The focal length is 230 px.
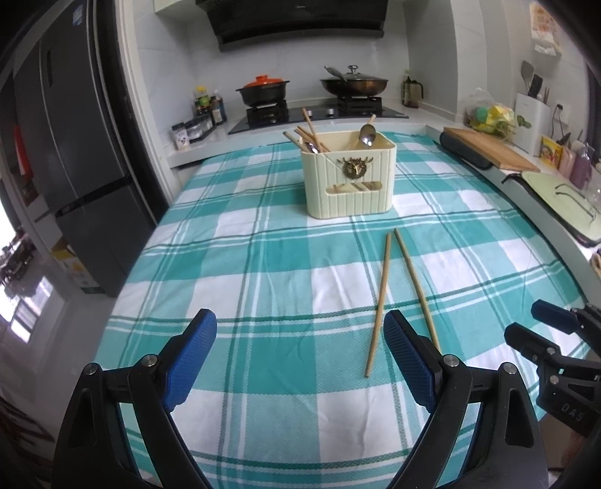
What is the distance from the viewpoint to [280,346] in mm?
244

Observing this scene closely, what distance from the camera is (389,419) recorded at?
0.540ft

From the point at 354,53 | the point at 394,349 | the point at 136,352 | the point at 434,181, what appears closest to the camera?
the point at 394,349

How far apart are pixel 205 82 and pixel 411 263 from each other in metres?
1.388

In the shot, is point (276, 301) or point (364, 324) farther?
point (276, 301)

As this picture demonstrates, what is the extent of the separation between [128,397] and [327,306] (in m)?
0.245

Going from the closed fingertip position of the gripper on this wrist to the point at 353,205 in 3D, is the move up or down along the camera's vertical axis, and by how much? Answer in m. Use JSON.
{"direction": "up", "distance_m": 0.111}

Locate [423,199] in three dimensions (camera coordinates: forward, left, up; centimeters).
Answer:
(42.3, -25.8, 10.2)

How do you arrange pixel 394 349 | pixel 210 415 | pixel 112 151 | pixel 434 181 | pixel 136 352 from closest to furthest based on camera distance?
pixel 394 349
pixel 210 415
pixel 136 352
pixel 434 181
pixel 112 151

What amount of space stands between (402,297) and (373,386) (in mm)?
121

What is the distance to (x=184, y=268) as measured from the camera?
1.179 feet

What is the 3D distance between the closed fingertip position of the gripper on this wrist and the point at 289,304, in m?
0.160

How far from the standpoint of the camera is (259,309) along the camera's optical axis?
0.936 ft

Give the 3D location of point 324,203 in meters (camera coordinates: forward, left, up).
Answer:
(0.387, -0.044, 0.078)

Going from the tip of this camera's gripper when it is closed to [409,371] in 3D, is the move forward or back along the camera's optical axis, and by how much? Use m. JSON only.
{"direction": "back", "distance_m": 0.051}

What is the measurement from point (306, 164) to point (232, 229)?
18.2cm

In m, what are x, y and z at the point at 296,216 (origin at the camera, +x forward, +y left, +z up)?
(0.426, 0.005, 0.059)

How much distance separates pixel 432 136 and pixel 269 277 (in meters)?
0.791

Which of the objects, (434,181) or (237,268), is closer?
(237,268)

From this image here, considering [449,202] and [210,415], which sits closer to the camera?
[210,415]

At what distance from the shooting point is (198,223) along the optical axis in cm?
45.0

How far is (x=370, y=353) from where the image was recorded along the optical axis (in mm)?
221

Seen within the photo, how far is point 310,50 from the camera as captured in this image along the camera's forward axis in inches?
36.44

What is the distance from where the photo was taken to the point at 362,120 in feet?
2.471

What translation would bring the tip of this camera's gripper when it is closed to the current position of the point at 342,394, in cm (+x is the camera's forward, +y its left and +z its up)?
(6.3, -4.3, -10.9)

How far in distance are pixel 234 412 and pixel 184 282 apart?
221 millimetres

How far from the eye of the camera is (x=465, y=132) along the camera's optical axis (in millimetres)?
560
